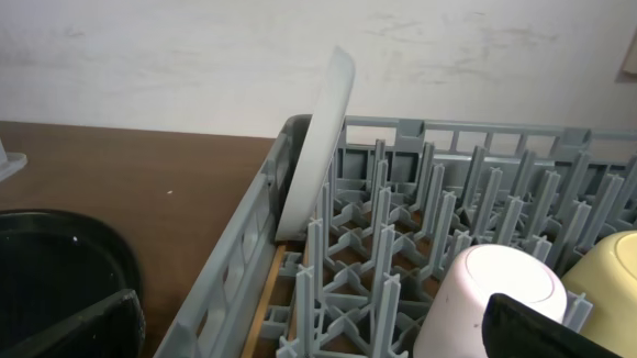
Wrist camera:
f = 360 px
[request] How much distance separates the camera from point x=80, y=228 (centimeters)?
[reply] Its depth is about 39.0 cm.
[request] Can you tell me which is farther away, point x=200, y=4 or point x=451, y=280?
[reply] That's point x=200, y=4.
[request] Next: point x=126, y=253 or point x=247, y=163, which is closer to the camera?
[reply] Point x=126, y=253 is in front.
